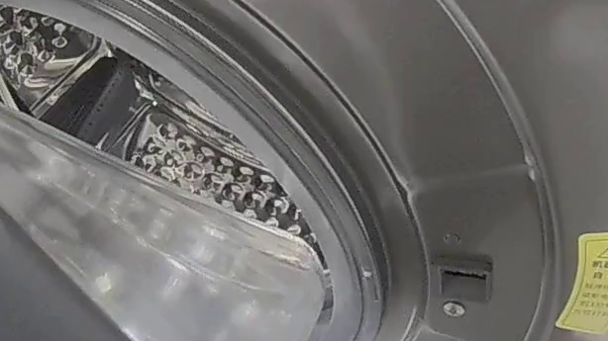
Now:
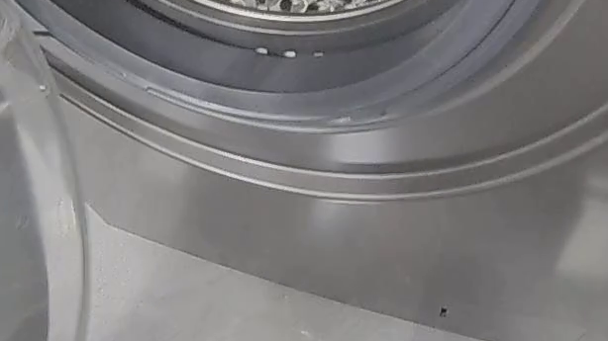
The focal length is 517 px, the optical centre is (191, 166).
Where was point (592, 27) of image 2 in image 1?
out of view
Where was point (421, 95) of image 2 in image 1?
out of view
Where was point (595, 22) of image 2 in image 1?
out of view
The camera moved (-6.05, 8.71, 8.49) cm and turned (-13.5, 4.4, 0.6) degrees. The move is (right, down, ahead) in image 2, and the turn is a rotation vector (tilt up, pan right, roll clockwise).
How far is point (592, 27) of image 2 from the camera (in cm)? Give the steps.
Match in image 1: out of view, so can't triangulate
Depth by eye ≈ 16.1 cm
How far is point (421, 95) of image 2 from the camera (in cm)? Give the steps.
Match in image 1: out of view, so can't triangulate
Depth by eye ≈ 23.0 cm
